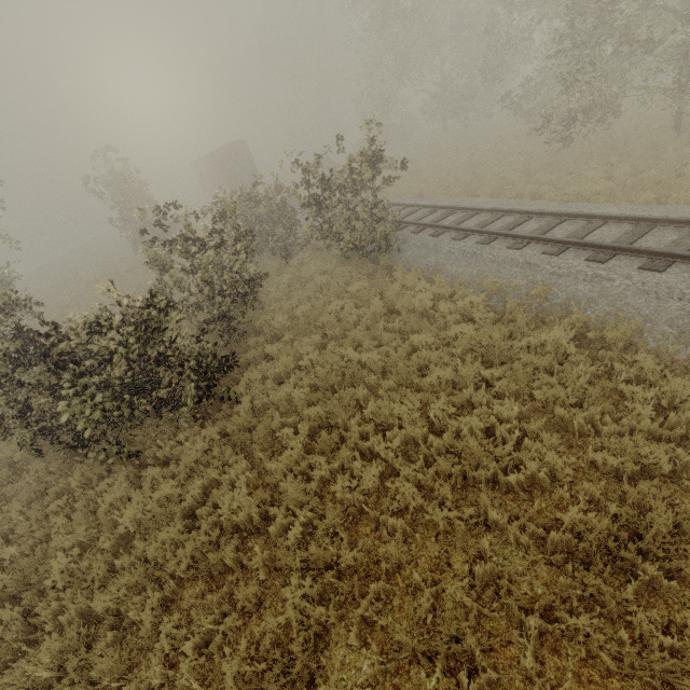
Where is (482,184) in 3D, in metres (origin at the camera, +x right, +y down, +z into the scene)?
(6.26, -7.29, 15.70)

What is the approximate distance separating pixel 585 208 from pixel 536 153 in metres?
8.51

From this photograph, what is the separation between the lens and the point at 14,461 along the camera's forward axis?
9.37m

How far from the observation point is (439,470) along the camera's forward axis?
5402 mm

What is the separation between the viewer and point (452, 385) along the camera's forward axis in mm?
6980

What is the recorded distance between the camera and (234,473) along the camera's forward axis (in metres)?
6.50

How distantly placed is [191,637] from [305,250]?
531 inches

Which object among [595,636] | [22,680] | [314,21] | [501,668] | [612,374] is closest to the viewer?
[595,636]

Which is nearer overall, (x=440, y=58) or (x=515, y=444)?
(x=515, y=444)

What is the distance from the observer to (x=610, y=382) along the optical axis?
591 centimetres

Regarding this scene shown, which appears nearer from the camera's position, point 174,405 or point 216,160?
point 174,405

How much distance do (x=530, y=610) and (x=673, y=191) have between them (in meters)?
11.7

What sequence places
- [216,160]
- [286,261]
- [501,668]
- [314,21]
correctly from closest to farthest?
[501,668], [286,261], [216,160], [314,21]

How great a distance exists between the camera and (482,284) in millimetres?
8844

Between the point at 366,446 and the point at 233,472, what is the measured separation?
257 centimetres

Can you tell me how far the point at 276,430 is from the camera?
7062 mm

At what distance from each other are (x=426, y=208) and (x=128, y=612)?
14.8m

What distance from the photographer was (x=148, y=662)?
4.64 m

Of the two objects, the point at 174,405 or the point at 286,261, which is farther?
the point at 286,261

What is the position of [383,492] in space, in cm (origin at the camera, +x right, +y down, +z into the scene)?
(61, 235, 550)

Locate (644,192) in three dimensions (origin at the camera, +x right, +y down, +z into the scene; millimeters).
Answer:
(8760, -4467, 10102)
